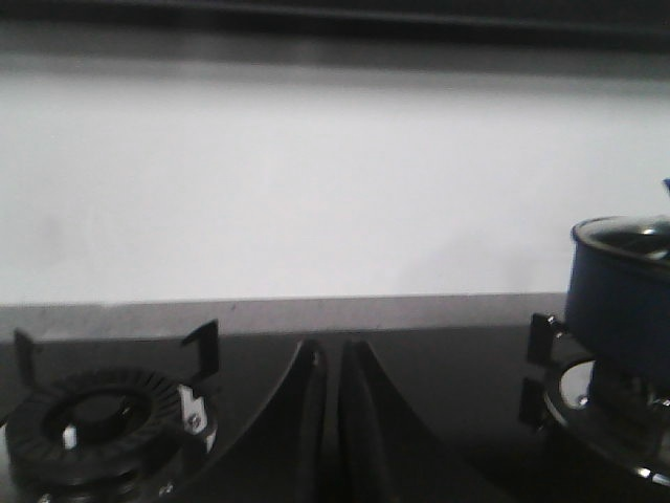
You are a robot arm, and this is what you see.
| the spot at [361, 140] depth estimate | 0.585 m |
| camera range to the spot at [233, 319] | 0.564 m |
| farther from lens, the spot at [530, 115] or the spot at [143, 37] | The spot at [530, 115] |
| the spot at [197, 150] depth | 0.550 m |
